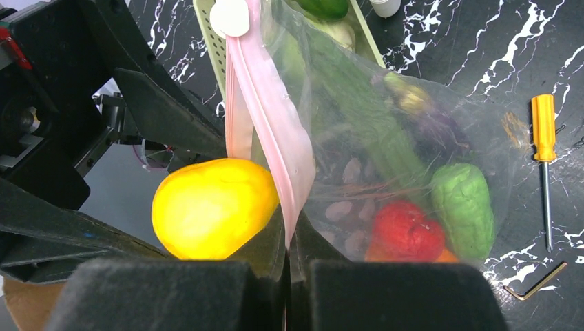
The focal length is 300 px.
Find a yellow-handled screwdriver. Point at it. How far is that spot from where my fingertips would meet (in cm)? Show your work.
Where the fingertips would meet: at (276, 204), depth ≈ 14.9 cm
Yellow-handled screwdriver: at (542, 103), depth ≈ 30.3 cm
Ahead = object depth − fingertip depth = 30.3 − 14.9 = 15.4 cm
Right of the fingertips ≈ 26.4 cm
Down from the fingertips ≈ -8.5 cm
Straight-line distance = √(ahead² + right² + down²) = √(15.4² + 26.4² + (-8.5)²) = 31.7 cm
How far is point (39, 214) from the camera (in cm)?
12.3
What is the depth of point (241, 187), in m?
0.133
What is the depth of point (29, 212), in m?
0.121
